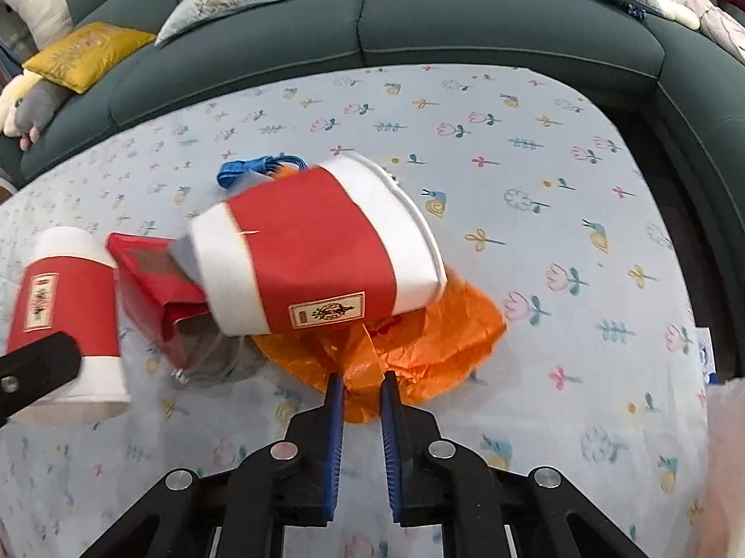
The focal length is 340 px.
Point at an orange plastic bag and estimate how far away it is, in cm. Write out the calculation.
Pixel: (433, 346)
Endpoints: (304, 381), (500, 314)
Span in pixels = √((500 − 304)² + (381 − 314)²) = 207 px
True span ≈ 8.6 cm
Distance = focal length × true span ÷ span in pixels = 340 × 8.6 ÷ 207 = 14.1 cm
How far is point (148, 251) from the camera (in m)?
0.16
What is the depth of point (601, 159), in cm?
18.3
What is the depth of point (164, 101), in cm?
63.1
